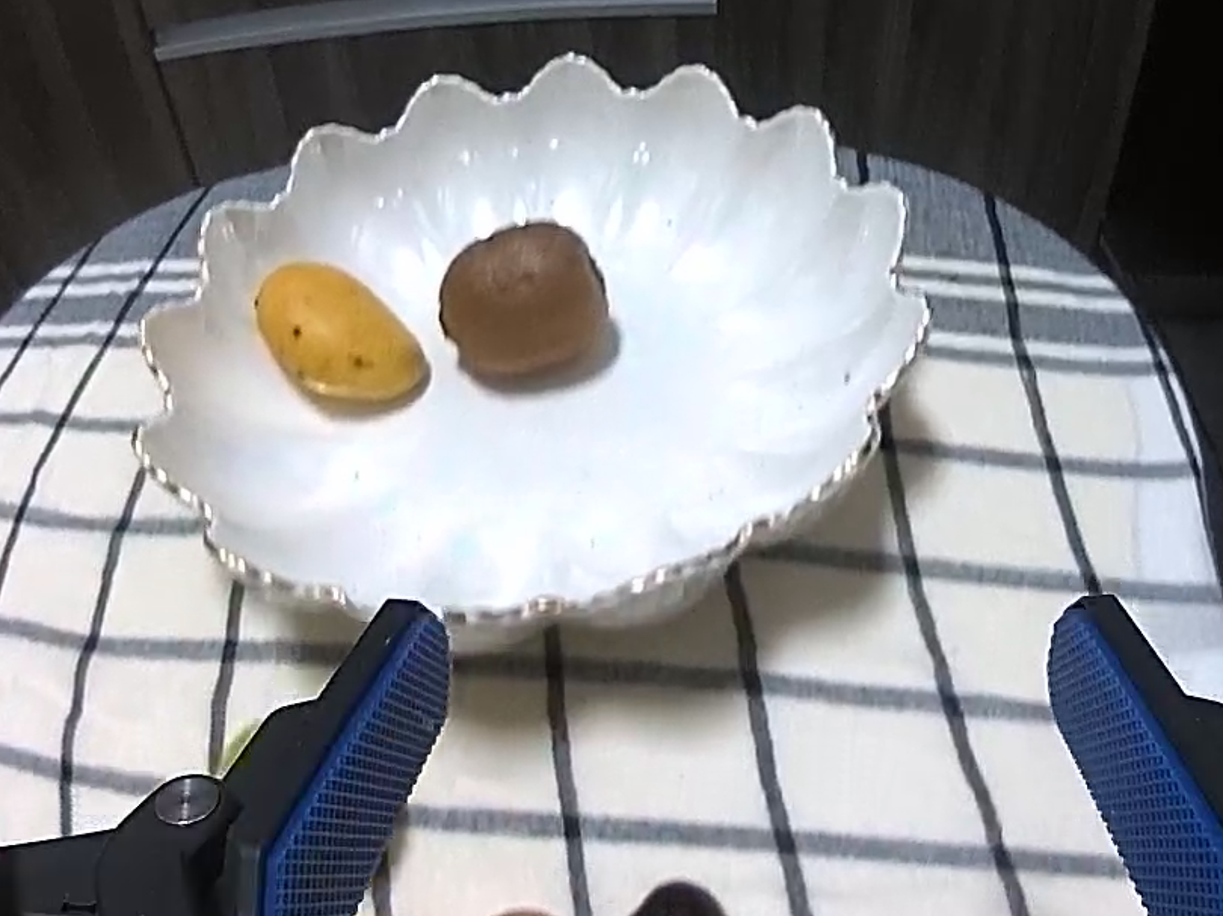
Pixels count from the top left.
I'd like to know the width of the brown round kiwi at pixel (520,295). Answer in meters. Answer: 0.064 m
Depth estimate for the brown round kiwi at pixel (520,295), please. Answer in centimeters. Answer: 33.2 cm
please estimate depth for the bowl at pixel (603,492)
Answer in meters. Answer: 0.323 m
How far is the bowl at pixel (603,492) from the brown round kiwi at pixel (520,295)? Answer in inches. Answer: 3.1 in
